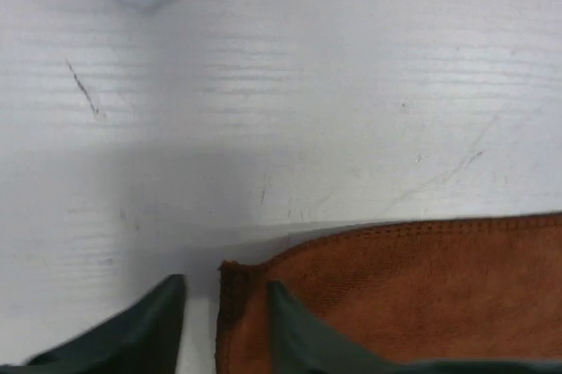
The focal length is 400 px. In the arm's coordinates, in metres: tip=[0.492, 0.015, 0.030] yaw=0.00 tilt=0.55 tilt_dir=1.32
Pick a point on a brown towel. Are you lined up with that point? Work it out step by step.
Brown towel: at (455, 288)
Going straight down, the gripper lands at: (222, 278)
Error right in the picture ≈ 0.106 m
Error up in the picture ≈ -0.012 m
Picture right, in the arm's axes = (cos(yaw), sin(yaw)) = (cos(0.00), sin(0.00)) = (1.000, 0.000)
Picture up, in the arm's axes = (-sin(yaw), cos(yaw)) = (0.000, 1.000)
Move = error right · picture right + error up · picture up = 0.106 · (1.000, 0.000) + (-0.012) · (0.000, 1.000) = (0.106, -0.012) m
Target = tip + move = (0.492, 0.015) + (0.106, -0.012) = (0.598, 0.003) m
Distance to move = √(0.106² + (-0.012)²) = 0.107 m
Lined up (within 0.02 m)? 0.107 ≥ 0.02, so no
